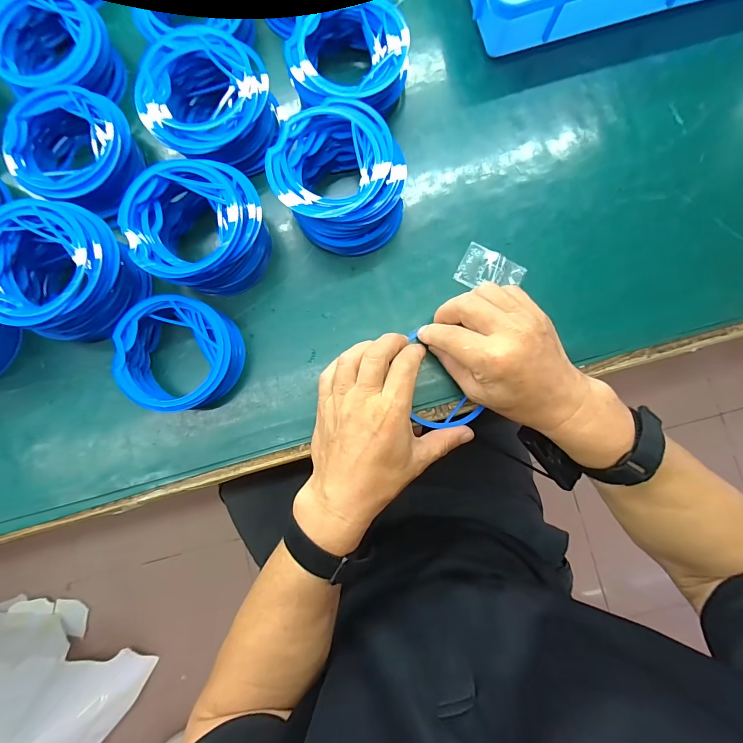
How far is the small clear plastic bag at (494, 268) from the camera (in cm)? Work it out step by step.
Edges: (463, 256), (520, 284)
True span ≈ 5.9 cm
Span in the image = √((520 − 463)² + (284 − 256)²) = 64 px
Focal length ≈ 360 px
Distance = focal length × true span / span in the image = 360 × 5.9 / 64 = 33.2 cm
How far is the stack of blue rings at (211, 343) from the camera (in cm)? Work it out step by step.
Edges: (113, 355), (246, 355)
True span ≈ 11.8 cm
Span in the image = 246 − 113 = 133 px
Distance = focal length × true span / span in the image = 360 × 11.8 / 133 = 31.9 cm
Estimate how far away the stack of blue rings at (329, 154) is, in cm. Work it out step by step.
Edges: (339, 100), (339, 255)
True span ≈ 13.8 cm
Span in the image = 255 − 100 = 155 px
Distance = focal length × true span / span in the image = 360 × 13.8 / 155 = 32.1 cm
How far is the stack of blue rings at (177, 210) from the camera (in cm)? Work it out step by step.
Edges: (119, 226), (267, 226)
True span ≈ 13.2 cm
Span in the image = 267 − 119 = 148 px
Distance = focal length × true span / span in the image = 360 × 13.2 / 148 = 32.1 cm
